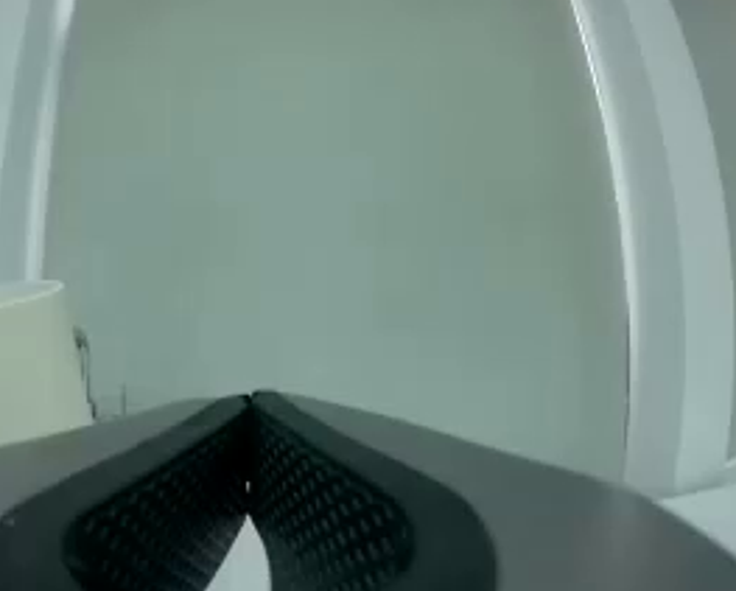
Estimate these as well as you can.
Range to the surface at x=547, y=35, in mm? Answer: Its depth is about 1142 mm.
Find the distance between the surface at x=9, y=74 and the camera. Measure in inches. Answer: I'd say 28.3 in.
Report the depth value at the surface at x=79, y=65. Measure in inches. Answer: Looks like 34.2 in.
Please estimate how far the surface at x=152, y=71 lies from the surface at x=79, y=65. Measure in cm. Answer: The distance is about 23.1 cm.
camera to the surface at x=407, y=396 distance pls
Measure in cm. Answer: About 107.1 cm.
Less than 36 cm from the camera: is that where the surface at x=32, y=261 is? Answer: no
